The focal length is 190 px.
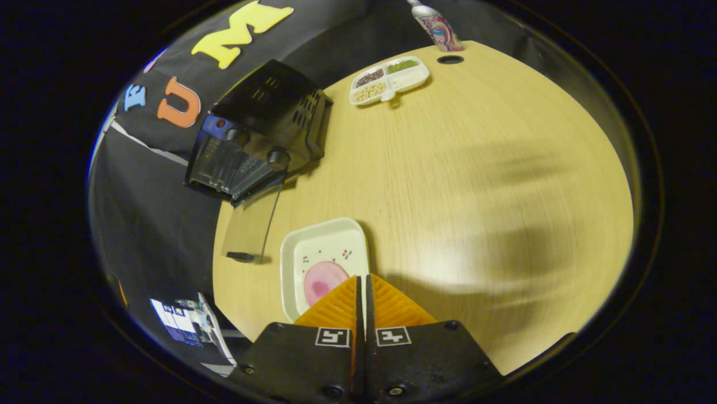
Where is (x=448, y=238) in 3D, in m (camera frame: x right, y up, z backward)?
(0.073, -0.033, -0.133)

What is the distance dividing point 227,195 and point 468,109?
1.847 feet

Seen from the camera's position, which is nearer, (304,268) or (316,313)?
(316,313)

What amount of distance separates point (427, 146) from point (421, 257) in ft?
0.418

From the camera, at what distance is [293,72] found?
0.274m

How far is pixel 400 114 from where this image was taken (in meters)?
0.219

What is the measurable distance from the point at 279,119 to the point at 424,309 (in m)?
0.308

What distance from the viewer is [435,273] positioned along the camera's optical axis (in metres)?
0.129

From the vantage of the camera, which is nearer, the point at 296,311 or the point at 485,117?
the point at 485,117

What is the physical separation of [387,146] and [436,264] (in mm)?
158

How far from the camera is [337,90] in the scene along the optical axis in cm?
38.4

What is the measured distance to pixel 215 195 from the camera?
38.7 cm

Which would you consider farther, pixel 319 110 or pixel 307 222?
pixel 319 110

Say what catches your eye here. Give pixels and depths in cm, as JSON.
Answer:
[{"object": "compartment tray", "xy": [389, 81], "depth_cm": 24.4}, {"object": "table", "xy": [469, 184], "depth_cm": 13.8}, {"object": "pink round slice", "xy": [323, 280], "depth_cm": 18.0}, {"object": "white square plate", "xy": [314, 241], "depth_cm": 21.4}]

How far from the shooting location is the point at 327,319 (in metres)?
0.082

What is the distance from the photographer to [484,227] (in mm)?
118

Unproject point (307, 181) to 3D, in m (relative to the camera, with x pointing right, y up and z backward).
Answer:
(-0.080, 0.036, -0.284)

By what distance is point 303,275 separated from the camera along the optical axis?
0.667ft
